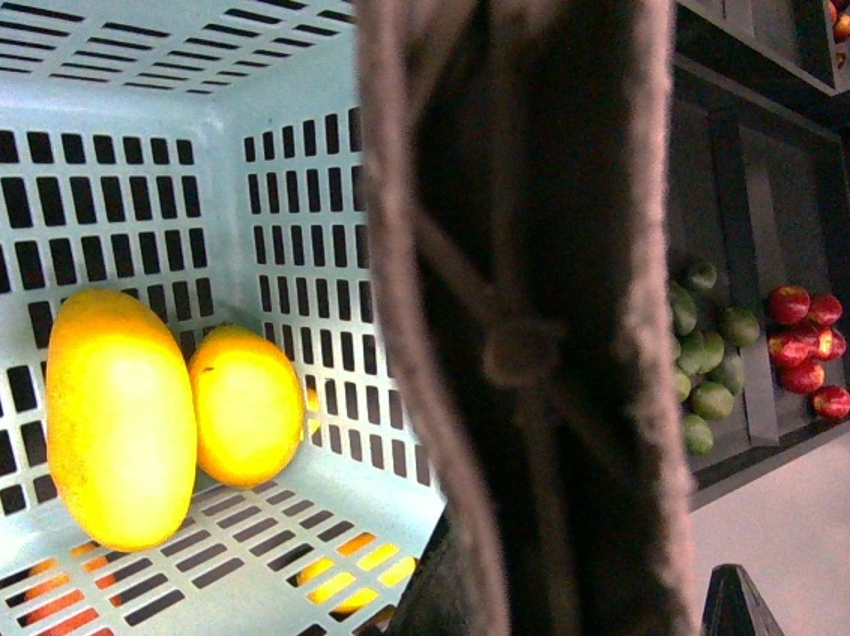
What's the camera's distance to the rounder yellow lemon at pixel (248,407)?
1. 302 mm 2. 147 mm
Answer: 1.
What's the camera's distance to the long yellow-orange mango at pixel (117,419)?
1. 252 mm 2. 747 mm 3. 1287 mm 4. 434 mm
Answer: 1.
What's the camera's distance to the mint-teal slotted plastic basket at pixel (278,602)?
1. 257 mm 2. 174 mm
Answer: 1.
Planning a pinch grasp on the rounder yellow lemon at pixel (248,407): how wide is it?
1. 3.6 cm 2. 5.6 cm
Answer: 2.
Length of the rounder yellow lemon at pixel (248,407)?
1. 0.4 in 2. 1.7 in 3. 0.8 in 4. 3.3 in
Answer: 4.
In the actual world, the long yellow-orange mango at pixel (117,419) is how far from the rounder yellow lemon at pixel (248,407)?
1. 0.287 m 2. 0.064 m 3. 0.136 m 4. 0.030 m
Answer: 2.
